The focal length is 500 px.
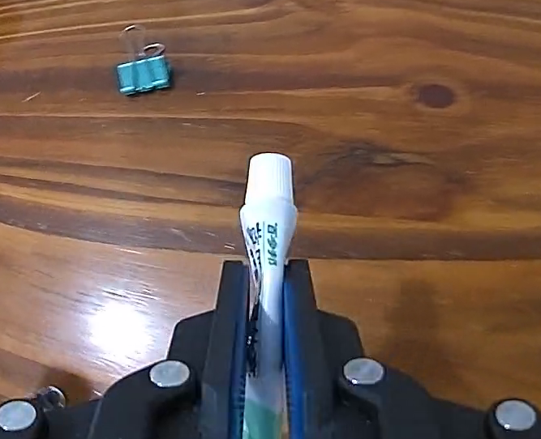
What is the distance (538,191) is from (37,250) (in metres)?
0.23

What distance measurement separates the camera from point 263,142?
22.5 cm

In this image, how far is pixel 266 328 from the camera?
4.30 inches

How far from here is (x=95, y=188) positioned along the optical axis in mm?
233

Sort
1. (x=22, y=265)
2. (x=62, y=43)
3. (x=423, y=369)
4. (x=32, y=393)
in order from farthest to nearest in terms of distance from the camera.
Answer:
(x=62, y=43) → (x=22, y=265) → (x=32, y=393) → (x=423, y=369)

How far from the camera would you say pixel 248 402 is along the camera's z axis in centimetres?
10.7

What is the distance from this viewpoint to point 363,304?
0.615 ft

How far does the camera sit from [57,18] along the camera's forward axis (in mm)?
300

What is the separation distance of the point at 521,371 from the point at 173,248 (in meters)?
0.15

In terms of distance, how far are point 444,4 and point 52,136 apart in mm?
228

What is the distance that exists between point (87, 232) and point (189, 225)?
2.03 inches

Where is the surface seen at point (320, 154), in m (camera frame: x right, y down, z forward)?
(0.022, -0.029, 0.217)

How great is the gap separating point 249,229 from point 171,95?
150mm

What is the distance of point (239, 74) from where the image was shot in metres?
0.24

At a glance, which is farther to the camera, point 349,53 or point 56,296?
point 349,53

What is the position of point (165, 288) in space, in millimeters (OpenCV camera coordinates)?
(-44, 30, 205)

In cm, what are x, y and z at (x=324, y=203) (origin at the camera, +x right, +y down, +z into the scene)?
(2.3, -0.6, 20.8)

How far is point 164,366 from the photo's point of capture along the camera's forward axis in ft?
0.28

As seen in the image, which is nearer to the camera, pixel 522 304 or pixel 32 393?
pixel 522 304

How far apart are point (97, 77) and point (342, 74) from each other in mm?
139

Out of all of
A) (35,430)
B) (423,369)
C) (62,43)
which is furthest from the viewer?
(62,43)

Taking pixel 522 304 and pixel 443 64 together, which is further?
pixel 443 64

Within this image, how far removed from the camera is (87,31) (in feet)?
0.94
